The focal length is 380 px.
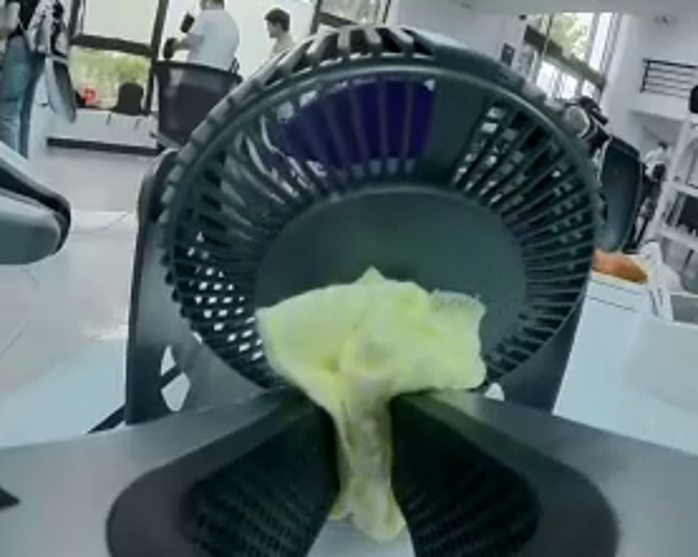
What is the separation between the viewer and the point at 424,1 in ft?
12.43

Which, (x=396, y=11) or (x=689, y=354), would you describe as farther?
(x=396, y=11)

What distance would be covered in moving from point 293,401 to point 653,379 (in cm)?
30.3

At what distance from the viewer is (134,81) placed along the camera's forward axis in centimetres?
330.7

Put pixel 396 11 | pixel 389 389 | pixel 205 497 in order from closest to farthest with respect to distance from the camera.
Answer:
pixel 205 497 → pixel 389 389 → pixel 396 11

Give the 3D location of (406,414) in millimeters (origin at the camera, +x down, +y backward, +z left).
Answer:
(37, -102, -15)

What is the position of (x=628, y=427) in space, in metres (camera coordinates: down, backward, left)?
(0.116, -0.236, -0.197)

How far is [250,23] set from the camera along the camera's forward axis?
3456mm

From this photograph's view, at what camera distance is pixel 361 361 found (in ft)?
0.34

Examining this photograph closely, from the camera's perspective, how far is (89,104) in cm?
322.7

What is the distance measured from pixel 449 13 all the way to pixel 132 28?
3.76m

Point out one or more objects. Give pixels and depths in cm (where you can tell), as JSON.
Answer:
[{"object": "cloth", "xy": [366, 333], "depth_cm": 10.3}, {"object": "round grille", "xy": [245, 180]}]

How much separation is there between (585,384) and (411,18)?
485.2 centimetres

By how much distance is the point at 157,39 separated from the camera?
10.392 feet

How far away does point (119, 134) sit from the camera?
131.50 inches

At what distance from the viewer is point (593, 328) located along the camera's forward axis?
373 mm

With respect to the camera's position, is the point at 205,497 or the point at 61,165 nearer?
the point at 205,497

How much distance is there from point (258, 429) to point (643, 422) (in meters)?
0.29
